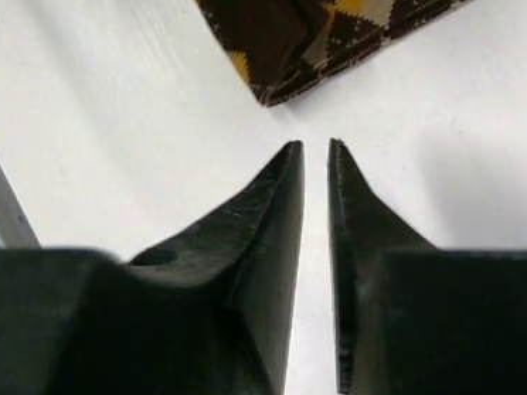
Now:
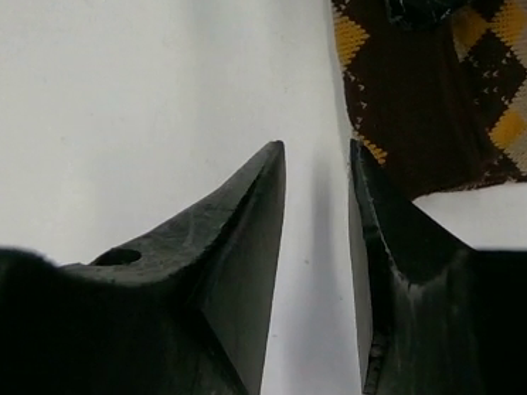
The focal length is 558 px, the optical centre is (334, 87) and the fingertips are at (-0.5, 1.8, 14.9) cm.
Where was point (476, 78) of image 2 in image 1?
out of view
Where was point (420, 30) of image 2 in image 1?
out of view
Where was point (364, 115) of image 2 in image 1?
[222, 33]
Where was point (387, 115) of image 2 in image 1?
[236, 27]
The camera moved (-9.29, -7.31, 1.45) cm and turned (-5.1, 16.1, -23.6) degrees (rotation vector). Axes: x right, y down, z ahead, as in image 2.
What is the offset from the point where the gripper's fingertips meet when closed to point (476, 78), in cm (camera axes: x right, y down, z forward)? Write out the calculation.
In image 1: out of view, so can't triangulate
Estimated depth: about 18.7 cm
Right of the camera = (x - centre x) * depth / focal length = (476 - 334) * 18.7 / 558 = 4.8 cm
Down from the camera = (y - centre y) * depth / focal length = (78 - 87) * 18.7 / 558 = -0.3 cm
Offset = (right, down, depth) - fingertips = (4.8, -0.3, 18.7) - (-0.5, 1.8, 14.9) = (5.3, -2.1, 3.8) cm
Would the fingertips close on that exact spot? no
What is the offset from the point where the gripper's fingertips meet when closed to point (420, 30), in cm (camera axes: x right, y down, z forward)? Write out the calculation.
In image 1: out of view, so can't triangulate
Estimated depth: about 17.5 cm
Right of the camera = (x - centre x) * depth / focal length = (420 - 334) * 17.5 / 558 = 2.7 cm
Down from the camera = (y - centre y) * depth / focal length = (30 - 87) * 17.5 / 558 = -1.8 cm
Offset = (right, down, depth) - fingertips = (2.7, -1.8, 17.5) - (-0.5, 1.8, 14.9) = (3.2, -3.6, 2.6) cm
Would the fingertips close on that exact spot? no
